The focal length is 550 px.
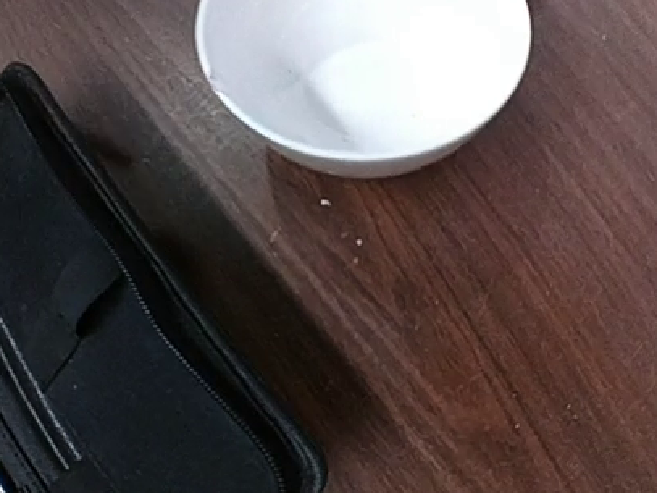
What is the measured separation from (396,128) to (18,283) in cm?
17.3

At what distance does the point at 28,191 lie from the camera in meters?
0.20

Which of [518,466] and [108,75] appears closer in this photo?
[518,466]

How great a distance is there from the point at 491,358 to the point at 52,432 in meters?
0.19

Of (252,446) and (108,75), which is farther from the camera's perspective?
(108,75)

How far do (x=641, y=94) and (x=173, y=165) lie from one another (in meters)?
0.23

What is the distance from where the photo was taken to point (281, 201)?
9.02 inches

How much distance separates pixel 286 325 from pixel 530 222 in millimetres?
110

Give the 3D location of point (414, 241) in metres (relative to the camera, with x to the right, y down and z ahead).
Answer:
(0.035, -0.002, 0.222)

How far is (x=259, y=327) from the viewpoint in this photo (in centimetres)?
21.7

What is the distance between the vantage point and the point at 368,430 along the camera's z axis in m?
0.20

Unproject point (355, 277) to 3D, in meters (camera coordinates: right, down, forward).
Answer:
(0.011, 0.012, 0.220)

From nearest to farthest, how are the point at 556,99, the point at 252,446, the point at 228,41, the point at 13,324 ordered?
the point at 252,446, the point at 228,41, the point at 13,324, the point at 556,99

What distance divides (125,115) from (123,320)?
0.359 feet

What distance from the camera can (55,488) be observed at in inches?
7.82

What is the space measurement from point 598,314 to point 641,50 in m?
0.14

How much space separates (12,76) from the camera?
0.646 ft

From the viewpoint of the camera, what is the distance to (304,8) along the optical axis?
0.22m

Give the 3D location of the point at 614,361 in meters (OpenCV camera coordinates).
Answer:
(0.120, 0.046, 0.205)

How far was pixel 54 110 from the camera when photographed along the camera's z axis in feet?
0.64

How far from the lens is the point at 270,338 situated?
21.6cm

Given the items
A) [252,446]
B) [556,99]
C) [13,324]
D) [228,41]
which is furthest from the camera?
[556,99]

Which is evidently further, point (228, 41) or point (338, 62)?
point (338, 62)
